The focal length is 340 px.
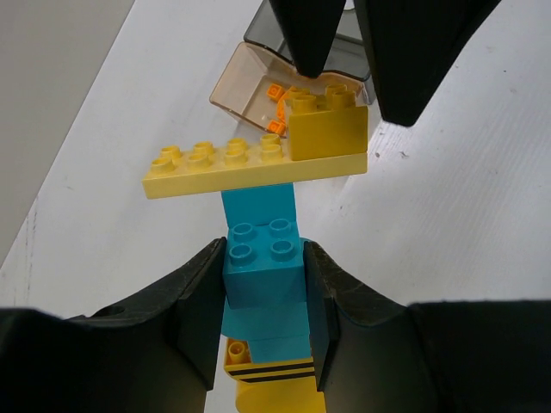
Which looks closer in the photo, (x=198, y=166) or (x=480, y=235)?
(x=198, y=166)

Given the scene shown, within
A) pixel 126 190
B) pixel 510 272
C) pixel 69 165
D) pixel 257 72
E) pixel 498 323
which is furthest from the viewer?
pixel 69 165

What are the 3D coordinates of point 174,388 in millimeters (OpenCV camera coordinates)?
(-23, 39, 74)

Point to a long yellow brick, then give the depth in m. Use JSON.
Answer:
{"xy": [250, 168], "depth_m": 0.141}

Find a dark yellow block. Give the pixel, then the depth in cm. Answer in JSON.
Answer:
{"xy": [327, 129], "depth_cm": 13.5}

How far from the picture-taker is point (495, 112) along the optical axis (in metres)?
0.336

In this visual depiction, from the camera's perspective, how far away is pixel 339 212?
0.377 metres

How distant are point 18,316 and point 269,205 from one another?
0.118 m

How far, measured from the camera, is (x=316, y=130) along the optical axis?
0.444ft

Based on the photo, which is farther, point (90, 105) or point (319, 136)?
point (90, 105)

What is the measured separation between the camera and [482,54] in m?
0.350

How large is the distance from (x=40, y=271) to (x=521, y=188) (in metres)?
0.665

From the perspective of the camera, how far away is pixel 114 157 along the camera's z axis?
0.520 meters

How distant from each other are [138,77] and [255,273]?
0.512m

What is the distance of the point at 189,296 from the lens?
84 millimetres

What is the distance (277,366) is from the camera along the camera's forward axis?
174 mm

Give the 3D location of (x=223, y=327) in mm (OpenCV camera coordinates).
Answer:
(-26, 55, 158)

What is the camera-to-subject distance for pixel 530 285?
30.2 cm

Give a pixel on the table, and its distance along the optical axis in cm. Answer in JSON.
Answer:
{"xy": [482, 215], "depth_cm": 32.5}

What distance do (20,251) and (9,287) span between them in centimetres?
6.2
